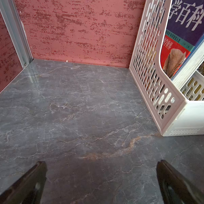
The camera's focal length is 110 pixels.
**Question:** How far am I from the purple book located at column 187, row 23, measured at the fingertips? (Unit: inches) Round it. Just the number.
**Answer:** 10

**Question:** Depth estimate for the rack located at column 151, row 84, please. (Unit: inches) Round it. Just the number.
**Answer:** 11

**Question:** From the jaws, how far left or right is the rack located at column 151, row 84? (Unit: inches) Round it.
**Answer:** right 5

